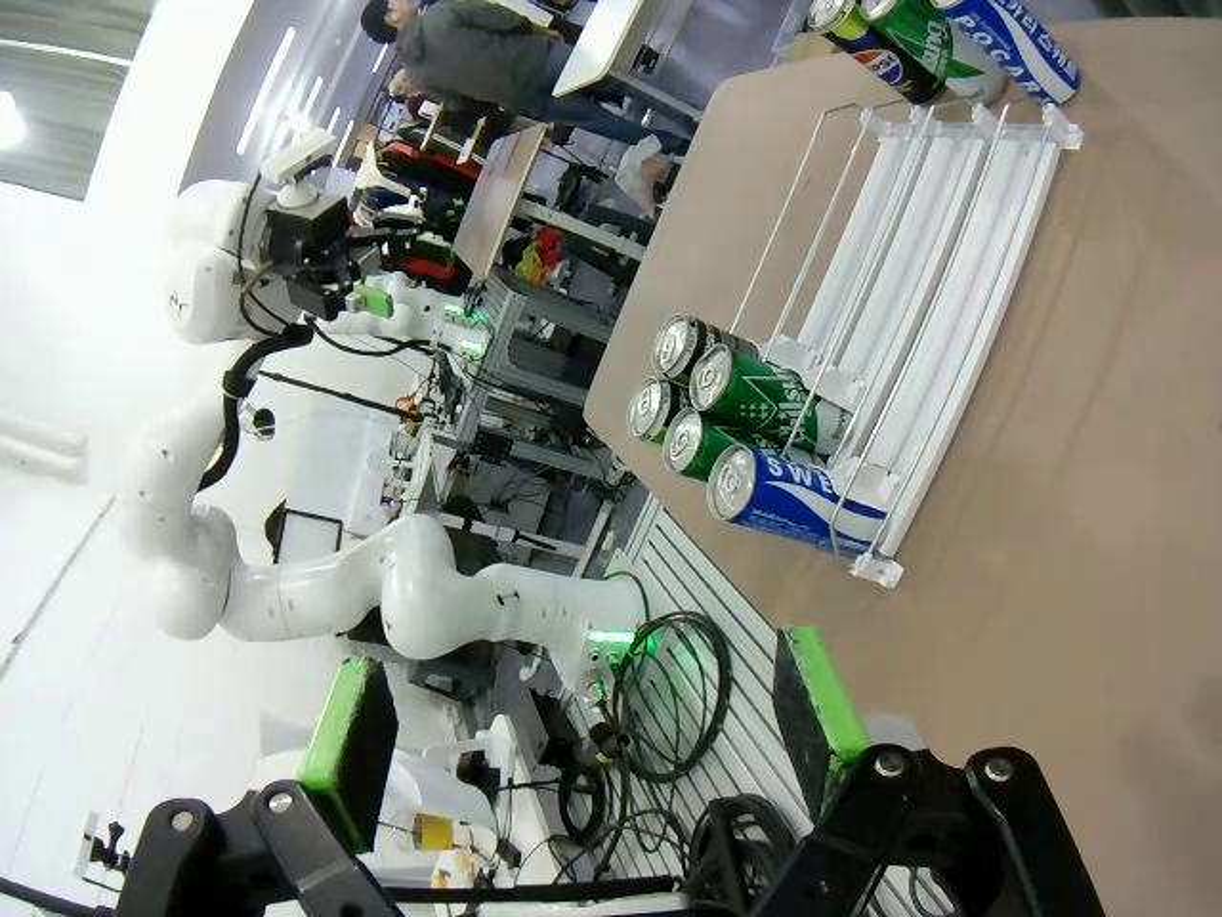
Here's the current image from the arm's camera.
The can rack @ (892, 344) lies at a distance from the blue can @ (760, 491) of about 8in.
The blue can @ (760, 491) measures 2in across.
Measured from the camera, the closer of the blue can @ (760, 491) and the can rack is the blue can.
